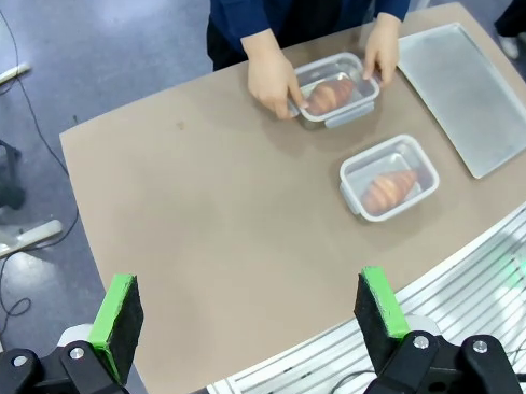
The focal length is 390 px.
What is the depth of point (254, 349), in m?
0.645
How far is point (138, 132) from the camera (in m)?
0.803
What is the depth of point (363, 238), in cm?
72.9
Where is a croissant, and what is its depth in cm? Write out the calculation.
Location: (389, 188)
Opposite edges: (382, 174), (397, 205)
Span in the image = sqrt((397 - 382)^2 + (205 - 174)^2) = 34 px
Physical span ≈ 6.8 cm
Distance = focal length * physical span / span in the image = 390 * 6.8 / 34 = 78.0 cm
